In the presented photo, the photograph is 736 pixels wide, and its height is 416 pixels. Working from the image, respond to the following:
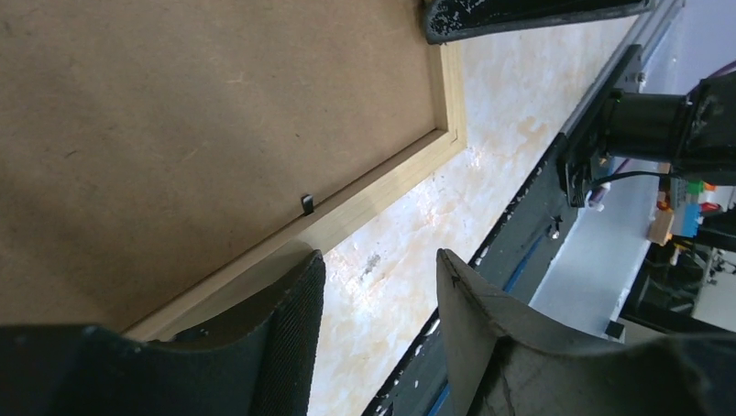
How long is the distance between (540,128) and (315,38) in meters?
0.227

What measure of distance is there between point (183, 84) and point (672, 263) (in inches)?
244.21

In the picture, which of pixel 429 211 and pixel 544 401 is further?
pixel 429 211

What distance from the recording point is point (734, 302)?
4.001 metres

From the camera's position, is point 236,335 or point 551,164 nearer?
point 236,335

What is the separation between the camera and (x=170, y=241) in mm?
120

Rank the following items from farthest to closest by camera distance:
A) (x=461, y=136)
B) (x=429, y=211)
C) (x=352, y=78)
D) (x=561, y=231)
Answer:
(x=561, y=231) → (x=429, y=211) → (x=461, y=136) → (x=352, y=78)

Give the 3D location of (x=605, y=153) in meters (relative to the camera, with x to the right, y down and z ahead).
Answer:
(0.236, -0.054, 0.384)

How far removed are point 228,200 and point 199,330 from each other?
0.200 feet

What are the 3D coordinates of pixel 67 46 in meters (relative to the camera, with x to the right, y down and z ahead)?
(-0.070, -0.038, 0.093)

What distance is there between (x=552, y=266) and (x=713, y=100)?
19.2 cm

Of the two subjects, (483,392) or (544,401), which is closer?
(544,401)

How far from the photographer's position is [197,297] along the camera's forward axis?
0.415ft

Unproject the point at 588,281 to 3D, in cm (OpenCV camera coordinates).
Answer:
(29.4, 9.8, 51.5)

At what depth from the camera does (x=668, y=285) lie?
467.6cm

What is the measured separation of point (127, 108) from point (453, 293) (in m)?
0.100

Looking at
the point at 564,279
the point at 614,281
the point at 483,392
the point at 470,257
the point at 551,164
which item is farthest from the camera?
the point at 614,281

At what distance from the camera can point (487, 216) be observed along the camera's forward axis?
0.277 m

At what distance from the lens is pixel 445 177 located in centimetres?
22.8

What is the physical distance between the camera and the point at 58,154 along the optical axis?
97mm

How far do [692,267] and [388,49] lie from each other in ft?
20.059

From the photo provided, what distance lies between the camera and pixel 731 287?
4116mm

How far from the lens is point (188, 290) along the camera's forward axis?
0.417ft
